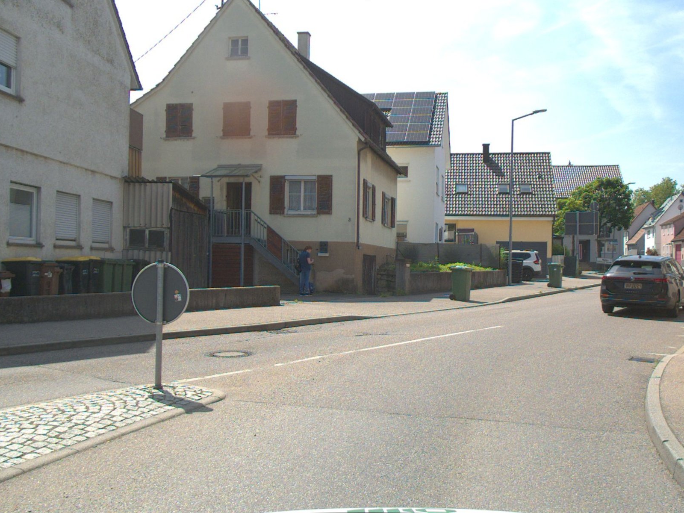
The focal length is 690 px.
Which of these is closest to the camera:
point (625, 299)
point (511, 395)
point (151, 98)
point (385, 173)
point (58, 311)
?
point (511, 395)

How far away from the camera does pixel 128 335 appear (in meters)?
11.6

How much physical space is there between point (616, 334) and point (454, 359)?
489 centimetres

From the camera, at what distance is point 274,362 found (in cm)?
935

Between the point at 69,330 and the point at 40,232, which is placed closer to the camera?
the point at 69,330

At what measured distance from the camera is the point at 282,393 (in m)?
7.19

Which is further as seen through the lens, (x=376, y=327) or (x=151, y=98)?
(x=151, y=98)

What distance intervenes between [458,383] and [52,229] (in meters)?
12.3

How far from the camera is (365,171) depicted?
25.7m

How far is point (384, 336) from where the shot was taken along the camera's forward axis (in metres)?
12.2

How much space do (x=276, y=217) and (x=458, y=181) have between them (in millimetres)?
27175

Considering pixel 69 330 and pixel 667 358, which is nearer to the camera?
pixel 667 358

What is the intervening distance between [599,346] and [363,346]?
3.91 meters

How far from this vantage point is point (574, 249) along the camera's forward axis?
56132mm

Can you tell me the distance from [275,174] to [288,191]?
769 mm

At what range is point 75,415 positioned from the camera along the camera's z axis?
5.79 metres

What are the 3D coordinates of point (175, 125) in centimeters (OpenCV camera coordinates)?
(-620, -465, 2603)

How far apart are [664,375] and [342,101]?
68.1 ft

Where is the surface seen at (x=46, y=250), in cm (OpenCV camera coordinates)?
(-698, -13, 1658)

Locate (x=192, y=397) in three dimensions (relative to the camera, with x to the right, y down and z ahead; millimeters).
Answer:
(-1453, 1306, 6773)

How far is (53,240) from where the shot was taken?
16.9m

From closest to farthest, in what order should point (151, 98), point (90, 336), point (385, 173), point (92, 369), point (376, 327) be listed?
point (92, 369)
point (90, 336)
point (376, 327)
point (151, 98)
point (385, 173)

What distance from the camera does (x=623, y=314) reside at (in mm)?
17149
